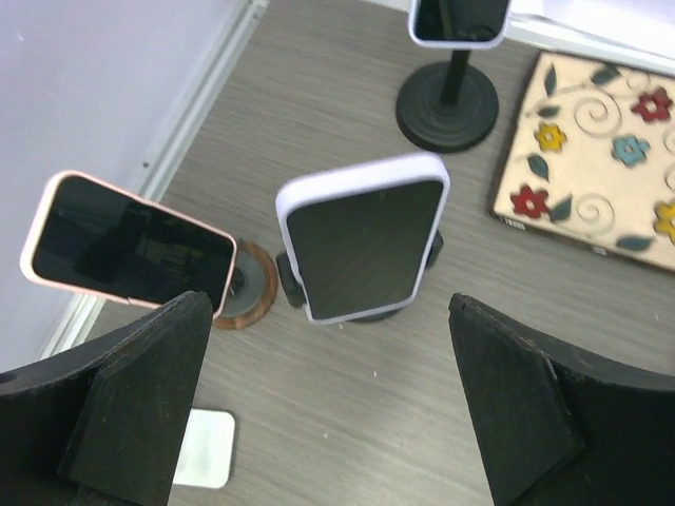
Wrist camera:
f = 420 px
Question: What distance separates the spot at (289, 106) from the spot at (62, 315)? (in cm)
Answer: ~35.6 centimetres

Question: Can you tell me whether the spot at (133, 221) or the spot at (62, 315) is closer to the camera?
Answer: The spot at (133, 221)

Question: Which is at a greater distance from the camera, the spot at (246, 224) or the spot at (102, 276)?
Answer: The spot at (246, 224)

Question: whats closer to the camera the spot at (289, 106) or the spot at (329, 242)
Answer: The spot at (329, 242)

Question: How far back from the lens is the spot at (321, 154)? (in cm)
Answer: ~45.9 centimetres

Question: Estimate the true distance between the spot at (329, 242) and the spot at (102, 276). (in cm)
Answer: ~17.3 centimetres

